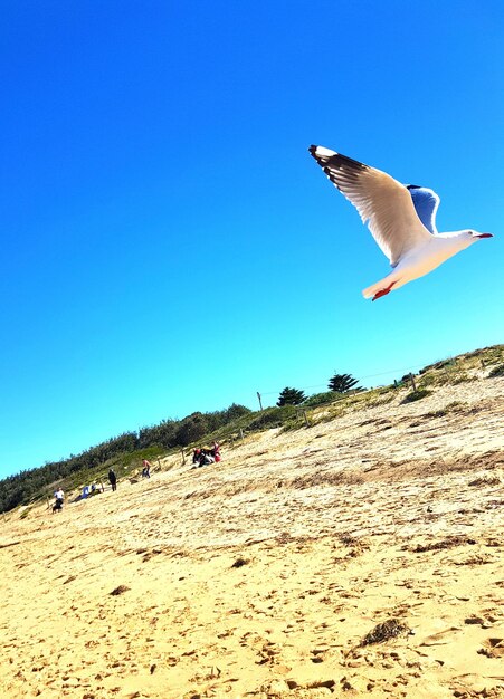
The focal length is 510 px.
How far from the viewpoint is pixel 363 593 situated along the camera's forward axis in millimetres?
4703

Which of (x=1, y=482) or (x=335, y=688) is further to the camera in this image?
(x=1, y=482)

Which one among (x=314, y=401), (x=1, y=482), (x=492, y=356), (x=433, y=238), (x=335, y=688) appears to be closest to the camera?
(x=335, y=688)

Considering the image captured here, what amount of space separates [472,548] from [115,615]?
4238mm

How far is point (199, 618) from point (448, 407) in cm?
1157

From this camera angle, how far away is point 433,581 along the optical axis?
4.48m

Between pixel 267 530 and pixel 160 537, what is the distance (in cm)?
312

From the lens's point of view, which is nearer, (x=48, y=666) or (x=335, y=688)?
(x=335, y=688)

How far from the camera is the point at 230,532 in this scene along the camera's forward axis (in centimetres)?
884

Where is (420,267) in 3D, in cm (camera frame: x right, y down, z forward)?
(161, -78, 490)

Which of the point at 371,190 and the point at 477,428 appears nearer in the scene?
the point at 371,190

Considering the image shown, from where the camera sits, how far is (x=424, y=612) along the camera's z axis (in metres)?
3.96

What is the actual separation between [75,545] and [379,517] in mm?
9137

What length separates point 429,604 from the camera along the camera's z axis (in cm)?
406

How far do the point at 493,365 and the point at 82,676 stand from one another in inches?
766

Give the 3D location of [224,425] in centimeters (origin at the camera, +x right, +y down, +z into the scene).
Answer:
(-228, 625, 4197)

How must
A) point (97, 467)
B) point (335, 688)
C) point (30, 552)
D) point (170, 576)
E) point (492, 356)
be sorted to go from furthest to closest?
point (97, 467), point (492, 356), point (30, 552), point (170, 576), point (335, 688)

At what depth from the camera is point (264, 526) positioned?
8.53 m

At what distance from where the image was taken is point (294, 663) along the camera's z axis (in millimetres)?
3805

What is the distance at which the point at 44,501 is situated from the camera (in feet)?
124

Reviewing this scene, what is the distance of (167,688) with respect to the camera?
13.3 feet

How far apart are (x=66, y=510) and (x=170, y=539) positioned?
20.4m

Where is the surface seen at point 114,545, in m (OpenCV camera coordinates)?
(-2.97, 4.24, 11.12)
